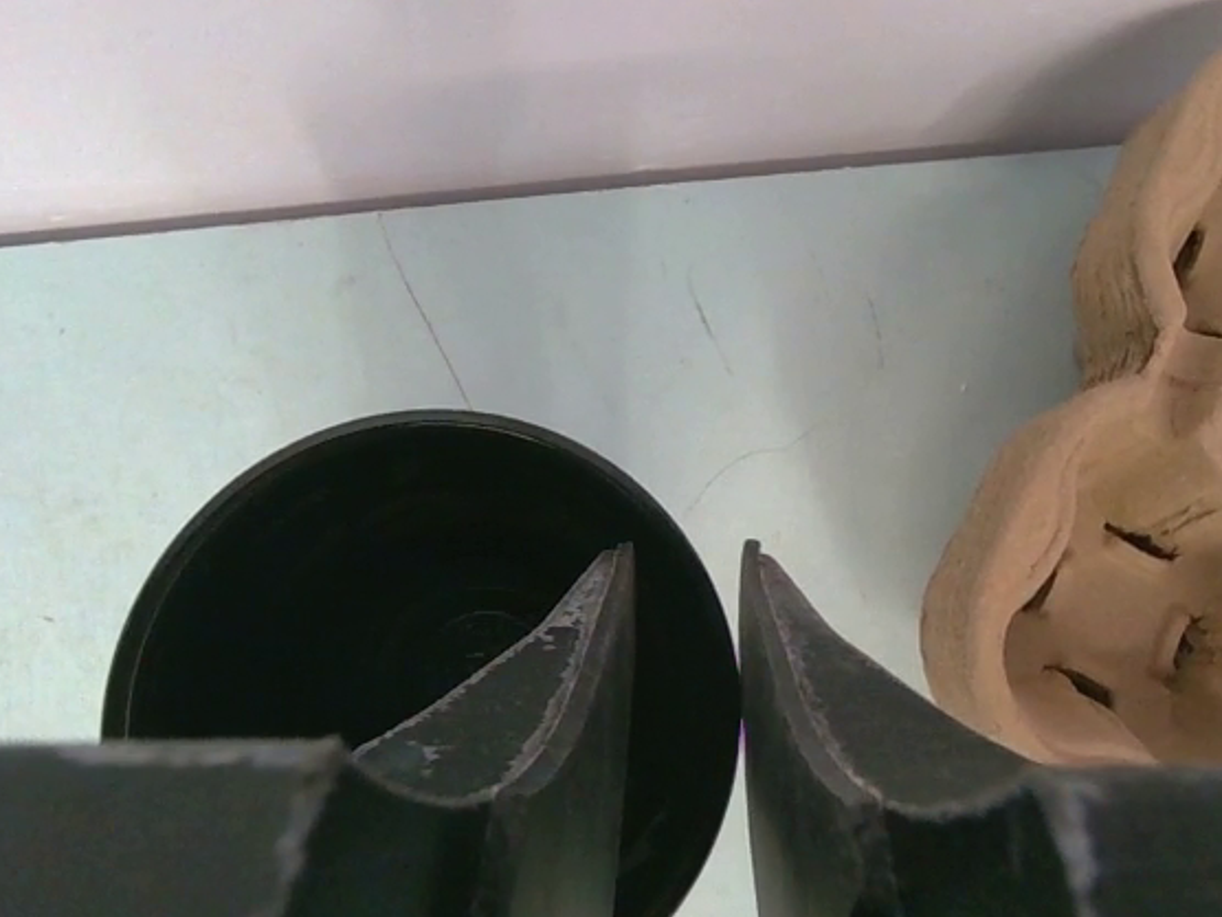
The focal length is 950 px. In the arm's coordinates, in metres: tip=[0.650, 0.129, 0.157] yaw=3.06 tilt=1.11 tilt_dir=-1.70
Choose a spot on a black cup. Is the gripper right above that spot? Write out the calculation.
Black cup: at (392, 550)
Where the gripper would land: (683, 571)
Gap right in the image ≈ -0.052 m
Gap up in the image ≈ 0.006 m
Image right, in the arm's axes = (cos(yaw), sin(yaw)) = (cos(3.06), sin(3.06)) = (-0.997, 0.082)
Image up, in the arm's axes = (-sin(yaw), cos(yaw)) = (-0.082, -0.997)
Move = gap right * image right + gap up * image up = -0.052 * (-0.997, 0.082) + 0.006 * (-0.082, -0.997) = (0.051, -0.010) m
Target = tip + move = (0.650, 0.129) + (0.051, -0.010) = (0.701, 0.119) m
Length of the move = sqrt(0.051^2 + (-0.010)^2) = 0.052 m
Lined up (within 0.02 m)? 0.052 >= 0.02, so no
